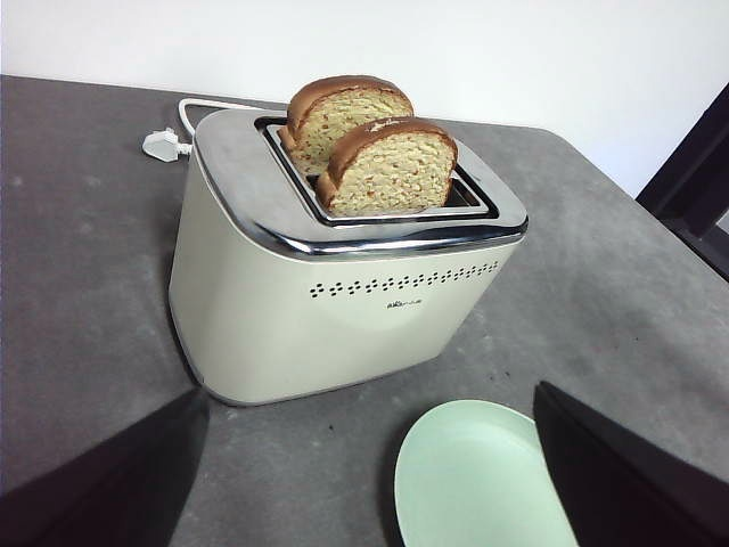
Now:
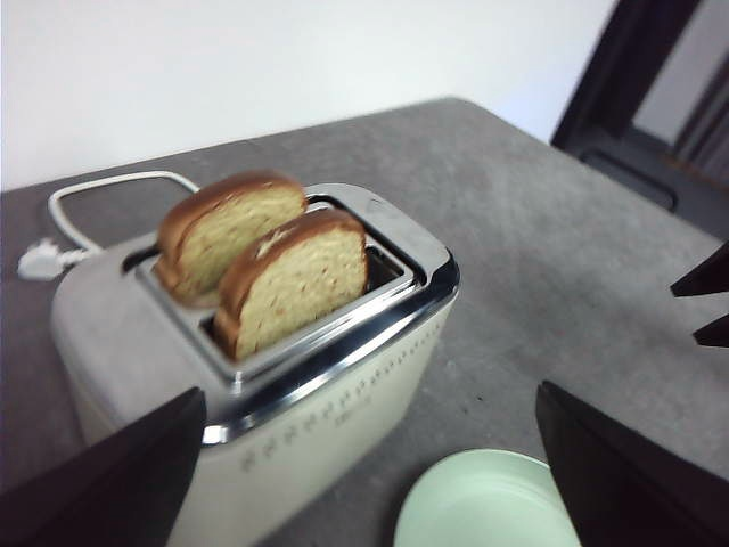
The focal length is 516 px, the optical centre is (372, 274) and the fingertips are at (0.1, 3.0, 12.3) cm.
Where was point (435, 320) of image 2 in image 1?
[496, 253]
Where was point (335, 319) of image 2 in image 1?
[413, 214]
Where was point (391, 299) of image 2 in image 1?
[464, 217]
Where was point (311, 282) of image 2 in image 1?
[401, 179]
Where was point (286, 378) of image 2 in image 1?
[364, 237]
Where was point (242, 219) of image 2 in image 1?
[358, 113]
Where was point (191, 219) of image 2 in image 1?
[322, 94]
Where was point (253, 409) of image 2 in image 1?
[333, 245]
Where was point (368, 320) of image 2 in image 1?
[440, 225]
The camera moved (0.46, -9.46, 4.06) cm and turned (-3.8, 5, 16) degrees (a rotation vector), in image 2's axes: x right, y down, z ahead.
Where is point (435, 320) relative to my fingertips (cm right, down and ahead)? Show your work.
Same point in image 1: (496, 253)
Lens distortion: small
With the camera's turn undone = (496, 253) rotated by (3.8, -5, -16) degrees = (435, 193)
Disparity in y = 193 - 320 = -127 px
Pixels from centre = 193 - 274 = -81 px
Depth = (focal length × move down - pixels from centre × move ahead) / disparity = (516 × (-9.46) - (-81) × 4.06) / (-127) = (-4881.36 - (-328.86)) / (-127) = -4552.5 / (-127) = 35.8 cm
Right of the camera = (x - centre x) × depth / focal length = (435 - 372) × 35.8 / 516 = 4.4 cm
Down from the camera = (y - centre y) × depth / focal length = (320 - 274) × 35.8 / 516 = 3.2 cm
Offset = (right, down, depth) - fingertips = (4.4, 3.2, 35.8) - (0.1, 3.0, 12.3) = (4.3, 0.2, 23.5) cm
Would closing now pinch that exact spot? no
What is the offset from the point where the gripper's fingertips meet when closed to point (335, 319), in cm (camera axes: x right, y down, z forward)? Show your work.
Same point in image 1: (413, 214)
Lens distortion: small
With the camera's turn undone = (413, 214) rotated by (3.8, -5, -16) degrees = (346, 177)
Disparity in y = 177 - 319 = -142 px
Pixels from centre = 177 - 274 = -97 px
Depth = (focal length × move down - pixels from centre × move ahead) / disparity = (516 × (-9.46) - (-97) × 4.06) / (-142) = (-4881.36 - (-393.82)) / (-142) = -4487.54 / (-142) = 31.6 cm
Right of the camera = (x - centre x) × depth / focal length = (335 - 372) × 31.6 / 516 = -2.3 cm
Down from the camera = (y - centre y) × depth / focal length = (319 - 274) × 31.6 / 516 = 2.8 cm
Offset = (right, down, depth) - fingertips = (-2.3, 2.8, 31.6) - (0.1, 3.0, 12.3) = (-2.4, -0.2, 19.3) cm
Would closing now pinch that exact spot? no
